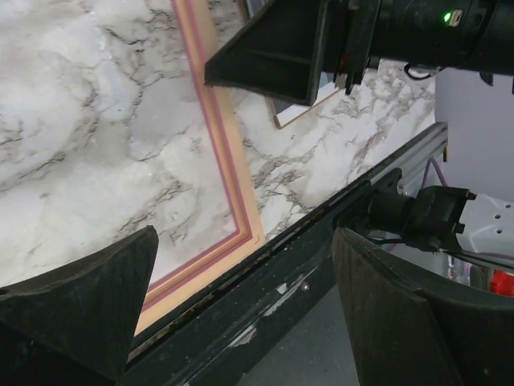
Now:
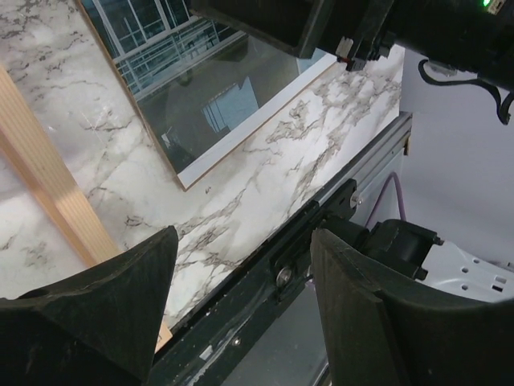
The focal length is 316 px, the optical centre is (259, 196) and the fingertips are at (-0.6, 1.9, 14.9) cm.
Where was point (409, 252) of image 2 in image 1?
[449, 213]
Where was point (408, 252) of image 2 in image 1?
[448, 213]
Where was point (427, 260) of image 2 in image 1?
[463, 215]
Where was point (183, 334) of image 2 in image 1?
[267, 260]
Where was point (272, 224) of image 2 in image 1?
[335, 185]
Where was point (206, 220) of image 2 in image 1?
[290, 161]
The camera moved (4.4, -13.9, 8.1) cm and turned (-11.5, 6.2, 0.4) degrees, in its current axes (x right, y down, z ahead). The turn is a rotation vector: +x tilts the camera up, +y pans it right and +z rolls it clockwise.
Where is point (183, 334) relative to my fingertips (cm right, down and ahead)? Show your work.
Match in image 1: (267, 260)
Lens distortion: small
With the camera's turn undone = (267, 260) rotated by (11.5, -6.2, -0.4) degrees = (233, 196)
Shift in y = 196 - 334 = -138 px
Pixels from centre = 196 - 196 = 0 px
Depth = (focal length * move down - pixels from centre * move ahead) / shift = (316 * (-13.9) - 0 * 8.1) / (-138) = (-4392.4 - 0) / (-138) = -4392.4 / (-138) = 31.8 cm
Right of the camera = (x - centre x) * depth / focal length = (183 - 259) * 31.8 / 316 = -7.6 cm
Down from the camera = (y - centre y) * depth / focal length = (334 - 196) * 31.8 / 316 = 13.9 cm
Offset = (right, down, depth) - fingertips = (-7.6, 13.9, 31.8) - (-0.6, 1.9, 14.9) = (-7.0, 12.0, 16.9) cm
If I closed now, would that point be between the fingertips? no
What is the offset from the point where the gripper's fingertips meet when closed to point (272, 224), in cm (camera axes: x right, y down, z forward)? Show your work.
Match in image 1: (335, 185)
Lens distortion: small
With the camera's turn undone = (335, 185) rotated by (11.5, -6.2, -0.4) degrees = (301, 121)
Shift in y = 121 - 224 = -103 px
Pixels from centre = 121 - 196 = -75 px
Depth = (focal length * move down - pixels from centre * move ahead) / shift = (316 * (-13.9) - (-75) * 8.1) / (-103) = (-4392.4 - (-607.5)) / (-103) = -3784.9 / (-103) = 36.7 cm
Right of the camera = (x - centre x) * depth / focal length = (272 - 259) * 36.7 / 316 = 1.5 cm
Down from the camera = (y - centre y) * depth / focal length = (224 - 196) * 36.7 / 316 = 3.3 cm
Offset = (right, down, depth) - fingertips = (1.5, 3.3, 36.7) - (-0.6, 1.9, 14.9) = (2.1, 1.4, 21.8) cm
If I closed now, would that point be between the fingertips? no
